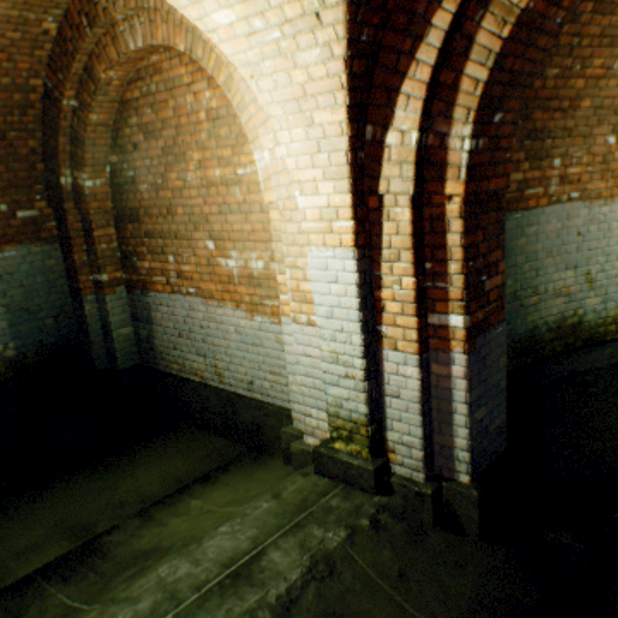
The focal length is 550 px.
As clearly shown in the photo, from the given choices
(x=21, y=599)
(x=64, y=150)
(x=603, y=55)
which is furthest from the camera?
(x=64, y=150)

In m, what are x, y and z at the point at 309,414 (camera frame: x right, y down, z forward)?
(0.02, 0.91, 4.77)

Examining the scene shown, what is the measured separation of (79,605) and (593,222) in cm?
584

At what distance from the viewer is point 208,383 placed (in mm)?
6544

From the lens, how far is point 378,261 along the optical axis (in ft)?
12.7

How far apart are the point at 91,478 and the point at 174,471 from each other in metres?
0.86

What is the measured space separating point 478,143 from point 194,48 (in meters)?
2.78

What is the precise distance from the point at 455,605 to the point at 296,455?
187cm

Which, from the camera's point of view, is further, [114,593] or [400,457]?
[400,457]

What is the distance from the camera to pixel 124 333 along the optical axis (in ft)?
24.2

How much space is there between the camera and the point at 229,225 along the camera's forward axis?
18.3ft

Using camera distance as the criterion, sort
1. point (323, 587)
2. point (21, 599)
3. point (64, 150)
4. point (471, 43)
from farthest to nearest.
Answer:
1. point (64, 150)
2. point (21, 599)
3. point (323, 587)
4. point (471, 43)

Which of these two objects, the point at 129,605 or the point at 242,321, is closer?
the point at 129,605

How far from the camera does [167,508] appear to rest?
4918 millimetres

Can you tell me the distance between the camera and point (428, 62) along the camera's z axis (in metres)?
3.25

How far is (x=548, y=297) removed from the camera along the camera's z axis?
19.0ft

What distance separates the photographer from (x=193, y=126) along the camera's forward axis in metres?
5.59

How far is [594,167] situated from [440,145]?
3.12m

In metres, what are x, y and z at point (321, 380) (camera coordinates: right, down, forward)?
(0.12, 0.59, 4.57)

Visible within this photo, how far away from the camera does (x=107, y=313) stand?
23.7ft

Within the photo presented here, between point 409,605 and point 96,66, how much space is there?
5842mm

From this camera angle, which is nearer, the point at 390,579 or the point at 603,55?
the point at 390,579

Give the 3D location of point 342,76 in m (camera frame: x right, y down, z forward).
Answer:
(0.21, -1.42, 3.33)
